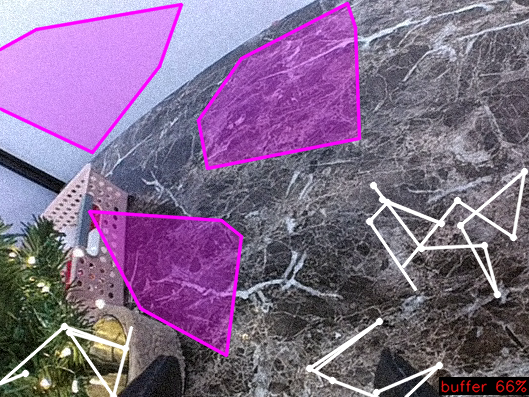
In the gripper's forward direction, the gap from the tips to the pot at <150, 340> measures 11.7 centimetres.
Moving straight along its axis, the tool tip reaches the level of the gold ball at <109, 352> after 11.4 centimetres.
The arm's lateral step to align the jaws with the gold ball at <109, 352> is 15.4 centimetres left.
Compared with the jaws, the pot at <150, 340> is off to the left.
